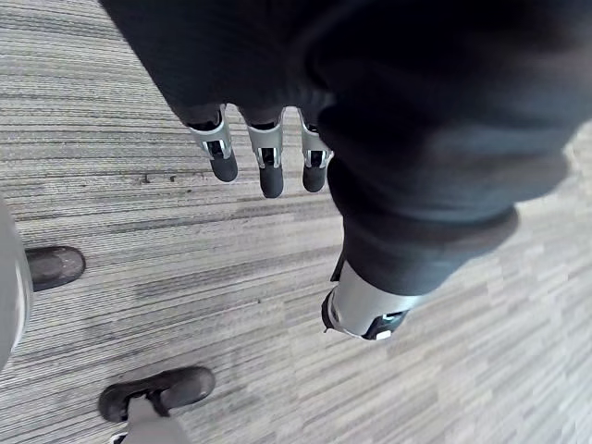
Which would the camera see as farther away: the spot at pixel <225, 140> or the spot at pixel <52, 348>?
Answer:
spot at pixel <52, 348>
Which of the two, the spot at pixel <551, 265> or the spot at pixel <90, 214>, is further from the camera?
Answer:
spot at pixel <551, 265>
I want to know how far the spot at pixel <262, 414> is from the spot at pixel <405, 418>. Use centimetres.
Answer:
45.8
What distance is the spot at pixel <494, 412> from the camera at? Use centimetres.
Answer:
102.9
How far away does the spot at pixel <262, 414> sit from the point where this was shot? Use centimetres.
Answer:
61.2
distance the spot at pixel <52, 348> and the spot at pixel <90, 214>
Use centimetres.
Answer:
22.4
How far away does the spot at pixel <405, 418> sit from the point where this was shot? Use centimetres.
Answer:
81.5
